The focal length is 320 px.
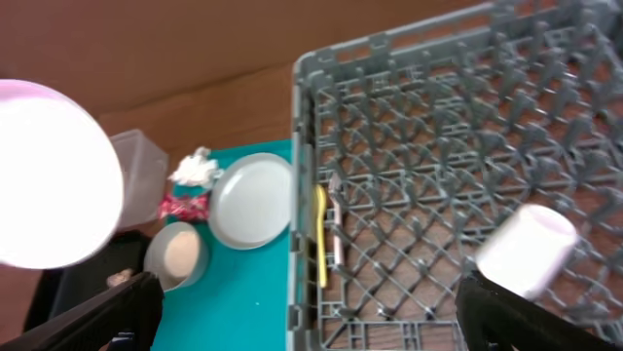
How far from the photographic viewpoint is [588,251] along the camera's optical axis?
379mm

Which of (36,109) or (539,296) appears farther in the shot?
(539,296)

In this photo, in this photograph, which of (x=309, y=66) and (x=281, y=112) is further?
(x=281, y=112)

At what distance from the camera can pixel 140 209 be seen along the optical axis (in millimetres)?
617

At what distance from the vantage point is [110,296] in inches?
2.94

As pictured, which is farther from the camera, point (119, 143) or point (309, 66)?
point (119, 143)

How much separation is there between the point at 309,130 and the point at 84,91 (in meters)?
0.697

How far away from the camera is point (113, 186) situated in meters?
0.320

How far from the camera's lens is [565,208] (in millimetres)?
404

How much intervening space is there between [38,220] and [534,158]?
0.618m

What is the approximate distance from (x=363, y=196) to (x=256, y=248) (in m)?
0.205

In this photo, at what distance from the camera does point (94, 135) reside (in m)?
0.329

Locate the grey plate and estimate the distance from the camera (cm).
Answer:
(251, 199), 59.9 cm

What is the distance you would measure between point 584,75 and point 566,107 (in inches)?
2.06

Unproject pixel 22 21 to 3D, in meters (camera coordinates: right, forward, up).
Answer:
(-0.602, 0.660, 0.319)

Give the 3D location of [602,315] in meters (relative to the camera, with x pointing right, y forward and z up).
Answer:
(0.328, 0.351, -0.158)

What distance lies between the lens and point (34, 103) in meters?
0.307

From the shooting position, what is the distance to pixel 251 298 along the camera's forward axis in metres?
0.518
